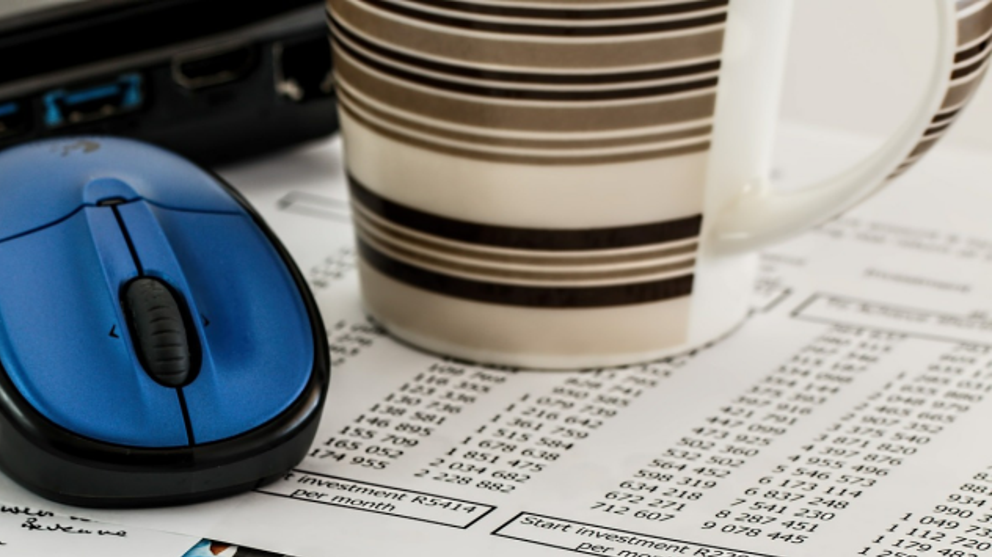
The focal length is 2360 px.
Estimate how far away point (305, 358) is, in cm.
35.0
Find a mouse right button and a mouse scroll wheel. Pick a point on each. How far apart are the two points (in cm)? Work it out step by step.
Mouse right button: pixel (234, 319), depth ≈ 35.3 cm
Mouse scroll wheel: pixel (159, 331), depth ≈ 34.3 cm
Difference in the image plane ≈ 1.1 cm
Depth difference = 35.3 − 34.3 = 1.0 cm
Straight-line distance = √(difference in the image plane² + depth difference²) = √(1.1² + 1.0²) = 1.5 cm
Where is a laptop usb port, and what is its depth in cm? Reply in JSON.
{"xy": [94, 101], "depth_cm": 43.0}
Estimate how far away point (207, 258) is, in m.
0.363
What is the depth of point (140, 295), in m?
0.348
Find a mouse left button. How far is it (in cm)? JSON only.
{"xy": [74, 333], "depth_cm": 34.6}
